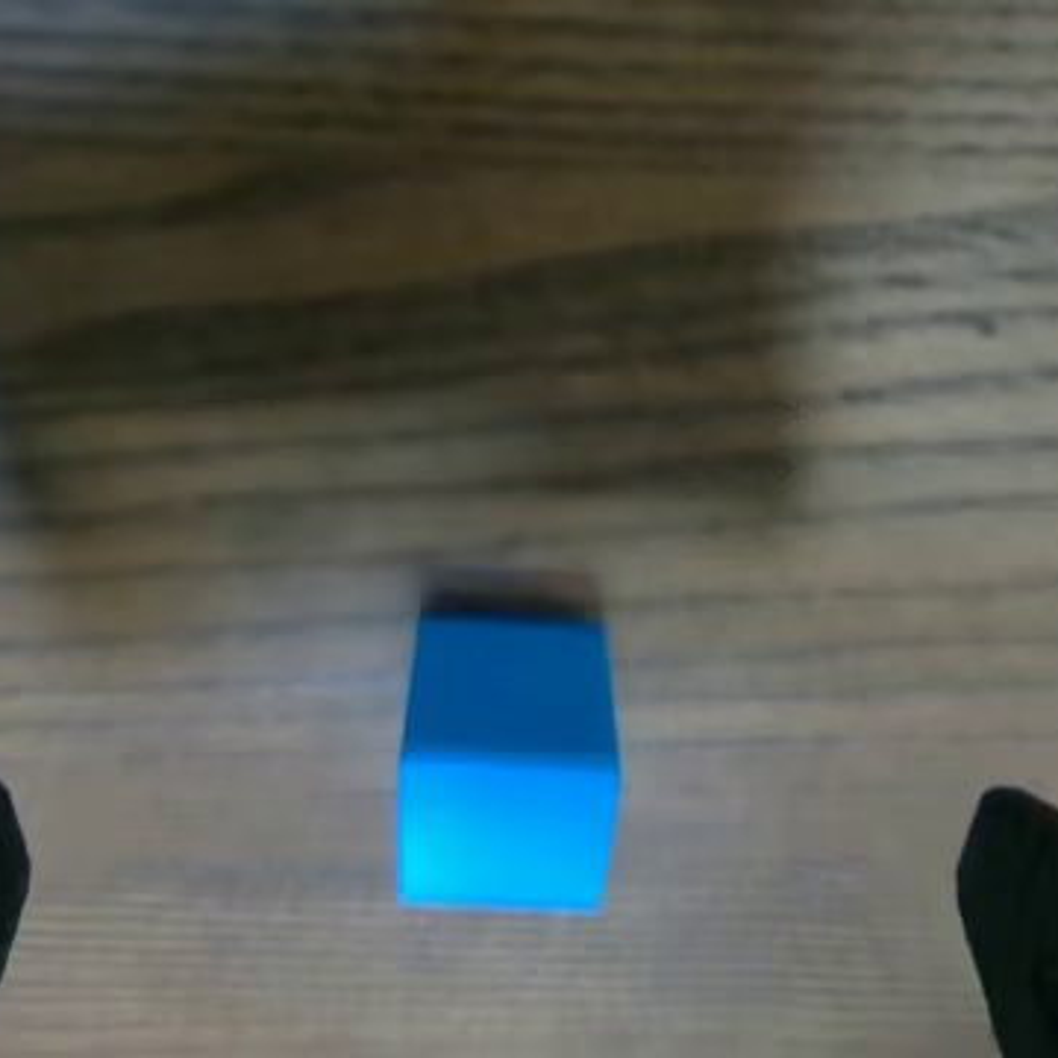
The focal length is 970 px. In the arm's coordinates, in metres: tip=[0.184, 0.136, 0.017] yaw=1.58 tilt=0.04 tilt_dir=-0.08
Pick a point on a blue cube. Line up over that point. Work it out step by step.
Blue cube: pixel (512, 756)
Going straight down, the gripper lands at: (491, 739)
Offset right in the picture ~ 0.002 m
Offset up in the picture ~ -0.001 m
Picture right, in the arm's axes = (cos(yaw), sin(yaw)) = (cos(1.58), sin(1.58)) = (-0.009, 1.000)
Picture up, in the arm's axes = (-sin(yaw), cos(yaw)) = (-1.000, -0.009)
Move = offset right * picture right + offset up * picture up = 0.002 * (-0.009, 1.000) + (-0.001) * (-1.000, -0.009) = (0.001, 0.002) m
Goal = tip + move = (0.184, 0.136) + (0.001, 0.002) = (0.185, 0.138) m
Length of the move = sqrt(0.001**2 + 0.002**2) = 0.002 m
Lined up to begin with (within 0.02 m)? 0.002 < 0.02, so yes
